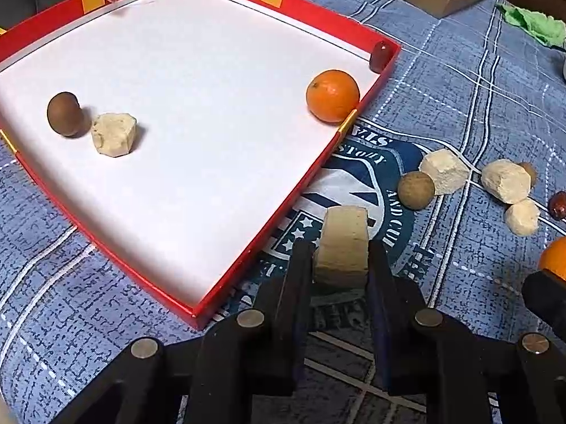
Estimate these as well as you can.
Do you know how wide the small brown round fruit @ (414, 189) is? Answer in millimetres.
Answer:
21 millimetres.
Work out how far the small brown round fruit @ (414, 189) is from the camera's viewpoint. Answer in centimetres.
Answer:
19.0 centimetres.
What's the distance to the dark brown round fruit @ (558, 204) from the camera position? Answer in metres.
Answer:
0.217 metres.
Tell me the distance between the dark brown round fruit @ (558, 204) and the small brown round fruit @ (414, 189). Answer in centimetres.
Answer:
12.7 centimetres.
